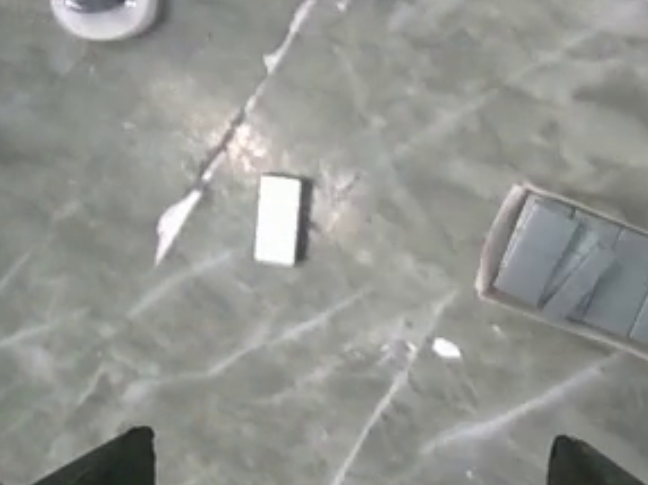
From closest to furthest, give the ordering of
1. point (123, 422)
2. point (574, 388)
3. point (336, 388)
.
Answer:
point (574, 388) → point (336, 388) → point (123, 422)

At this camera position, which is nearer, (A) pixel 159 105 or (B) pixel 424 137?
(B) pixel 424 137

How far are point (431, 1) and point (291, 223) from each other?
0.228 feet

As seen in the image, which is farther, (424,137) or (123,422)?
(123,422)

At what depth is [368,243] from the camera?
25.2 cm

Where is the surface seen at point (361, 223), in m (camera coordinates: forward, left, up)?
(0.251, -0.011, 0.005)

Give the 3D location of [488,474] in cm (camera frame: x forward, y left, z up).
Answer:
(25.2, -4.8, -6.7)

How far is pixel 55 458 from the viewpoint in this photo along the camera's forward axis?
0.294 m

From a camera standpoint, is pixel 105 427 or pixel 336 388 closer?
pixel 336 388

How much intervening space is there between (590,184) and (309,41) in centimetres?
8.4

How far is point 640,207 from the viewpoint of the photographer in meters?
0.229

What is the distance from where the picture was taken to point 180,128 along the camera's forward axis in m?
0.263

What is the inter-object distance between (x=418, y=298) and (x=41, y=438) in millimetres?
136

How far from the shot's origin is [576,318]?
0.756 ft

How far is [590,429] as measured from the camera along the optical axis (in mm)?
241

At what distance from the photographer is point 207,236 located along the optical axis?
0.265 meters

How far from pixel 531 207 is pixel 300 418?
0.311 ft

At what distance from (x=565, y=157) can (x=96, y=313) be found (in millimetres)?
148

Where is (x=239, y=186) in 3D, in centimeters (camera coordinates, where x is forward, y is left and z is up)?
(26.0, 2.4, 1.5)

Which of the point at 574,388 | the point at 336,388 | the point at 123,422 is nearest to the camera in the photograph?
the point at 574,388

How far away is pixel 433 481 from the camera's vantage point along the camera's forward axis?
257mm

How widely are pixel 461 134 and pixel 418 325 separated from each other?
5.4 cm

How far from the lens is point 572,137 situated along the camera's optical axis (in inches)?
9.12
